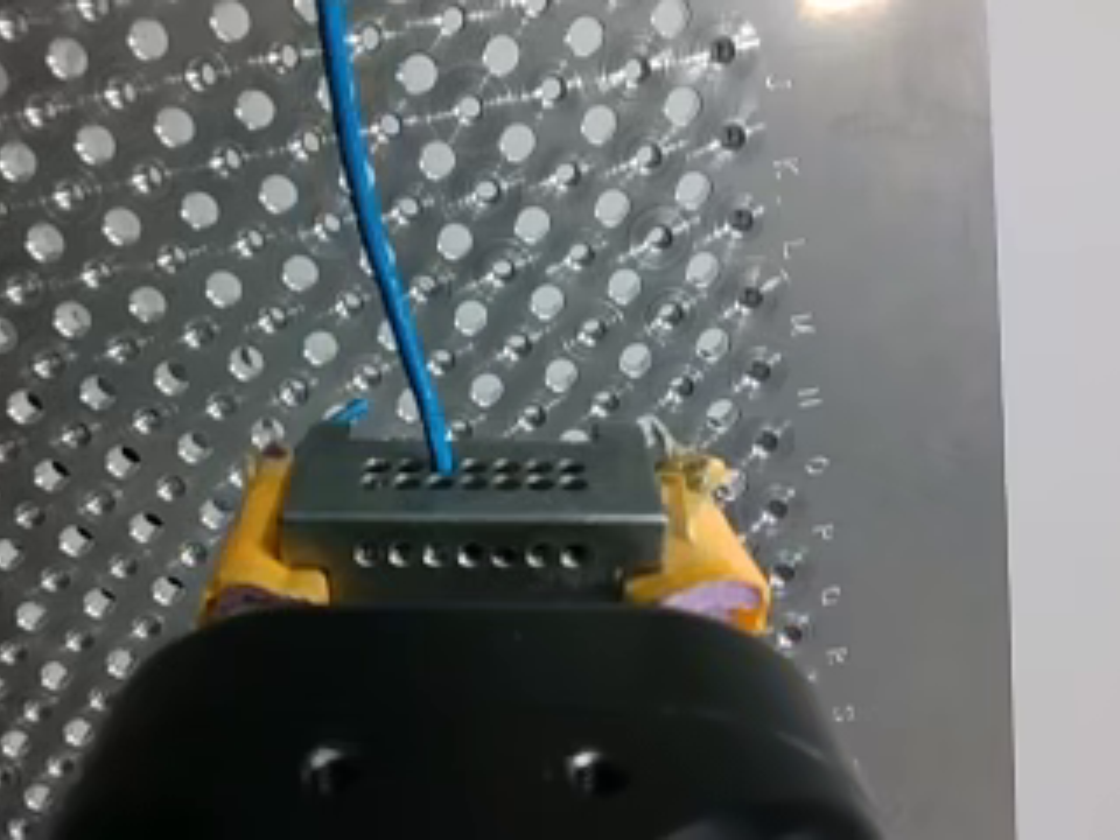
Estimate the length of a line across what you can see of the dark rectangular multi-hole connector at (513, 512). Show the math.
Real size ≈ 4.5 cm
Edge pixels: (285, 512), (663, 512)
Apparent size = 663 − 285 = 378 px
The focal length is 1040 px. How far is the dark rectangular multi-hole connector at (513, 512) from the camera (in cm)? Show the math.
Distance from the camera = focal length × real size / apparent size = 1040 × 4.5 / 378 = 12.4 cm
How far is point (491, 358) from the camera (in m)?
0.275
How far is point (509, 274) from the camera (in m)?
0.269
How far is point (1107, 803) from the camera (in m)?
0.341
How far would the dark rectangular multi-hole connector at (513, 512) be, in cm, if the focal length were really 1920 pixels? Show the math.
Distance from the camera = focal length × real size / apparent size = 1920 × 4.5 / 378 = 22.9 cm
